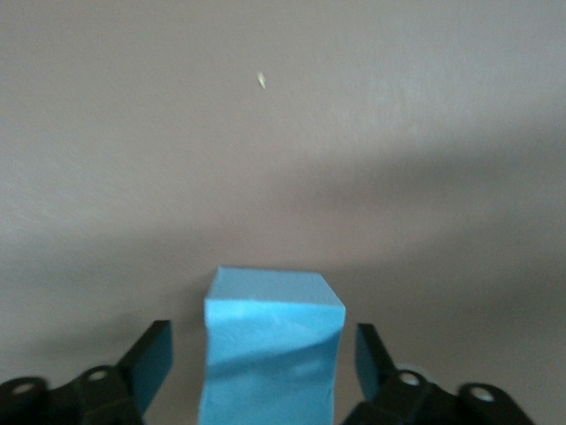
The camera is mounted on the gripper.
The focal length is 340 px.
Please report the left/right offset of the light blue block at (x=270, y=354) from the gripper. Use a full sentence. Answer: I need to move sideways to line up with the light blue block at (x=270, y=354), and the move is 0.4 cm to the right.
